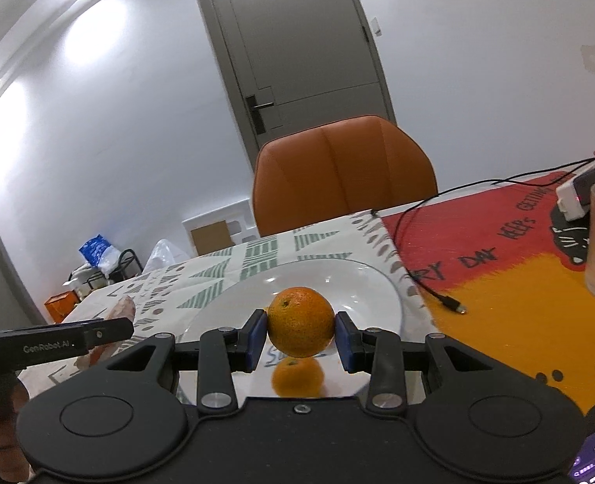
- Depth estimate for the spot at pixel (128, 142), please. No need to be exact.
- 156 centimetres
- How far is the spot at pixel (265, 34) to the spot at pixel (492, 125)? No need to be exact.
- 131 centimetres
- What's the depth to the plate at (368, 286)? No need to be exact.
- 27 centimetres
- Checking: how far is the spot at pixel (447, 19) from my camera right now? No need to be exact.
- 66 centimetres
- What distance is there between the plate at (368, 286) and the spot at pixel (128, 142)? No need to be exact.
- 185 centimetres
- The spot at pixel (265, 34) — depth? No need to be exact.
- 135 centimetres
